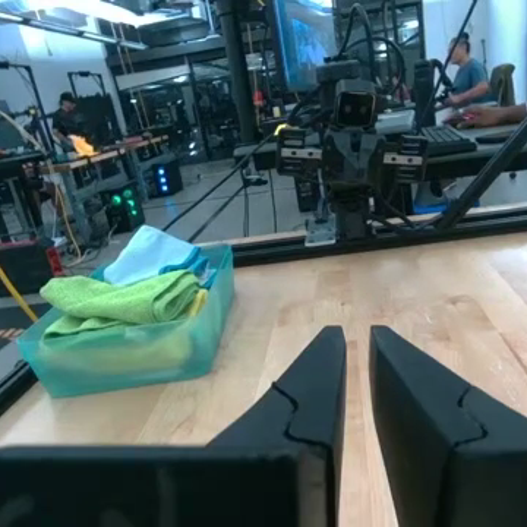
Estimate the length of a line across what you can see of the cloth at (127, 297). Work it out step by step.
True size ≈ 14.0 cm
Edges: (57, 307), (197, 288)
Size in the image = √((197 - 57)² + (307 - 288)²) = 141 px
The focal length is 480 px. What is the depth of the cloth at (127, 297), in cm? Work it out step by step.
Distance from the camera = focal length · true size / size in the image = 480 · 14.0 / 141 = 47.7 cm
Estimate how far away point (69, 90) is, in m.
4.349
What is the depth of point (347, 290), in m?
0.620
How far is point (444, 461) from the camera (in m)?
0.062
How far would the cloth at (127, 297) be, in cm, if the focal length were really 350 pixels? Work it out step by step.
Distance from the camera = focal length · true size / size in the image = 350 · 14.0 / 141 = 34.8 cm
